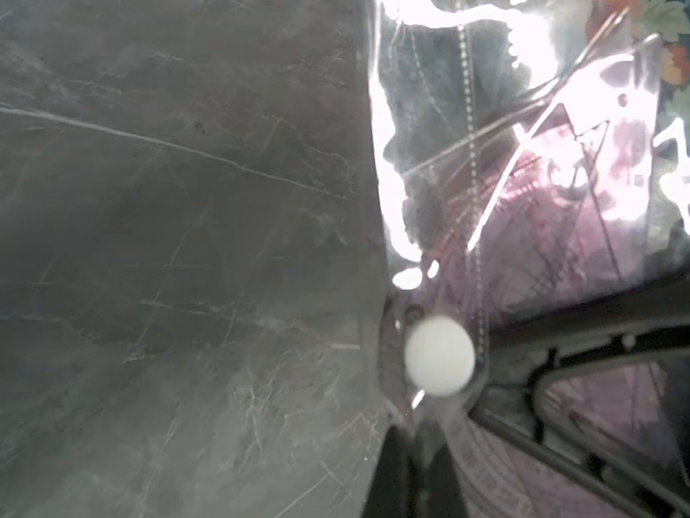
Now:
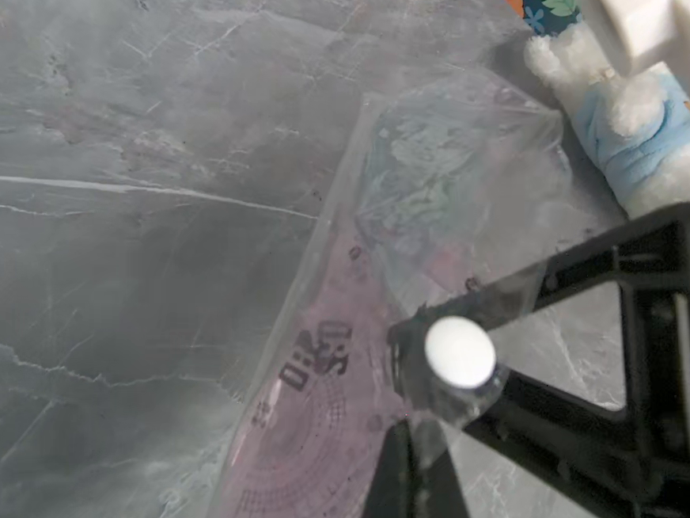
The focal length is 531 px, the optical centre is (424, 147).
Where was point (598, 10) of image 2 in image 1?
moved
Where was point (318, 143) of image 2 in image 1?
[204, 72]
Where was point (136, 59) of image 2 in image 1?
out of view
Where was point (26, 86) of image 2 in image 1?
out of view
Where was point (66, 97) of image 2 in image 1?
out of view
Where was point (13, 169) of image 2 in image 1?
out of view
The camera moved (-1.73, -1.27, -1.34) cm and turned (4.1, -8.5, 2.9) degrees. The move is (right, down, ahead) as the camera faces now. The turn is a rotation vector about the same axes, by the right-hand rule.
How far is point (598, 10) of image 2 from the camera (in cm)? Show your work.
Match in image 1: it moved, so can't triangulate
Depth ≈ 13.8 cm
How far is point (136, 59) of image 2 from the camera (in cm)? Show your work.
Match in image 1: out of view, so can't triangulate
Depth ≈ 40.0 cm
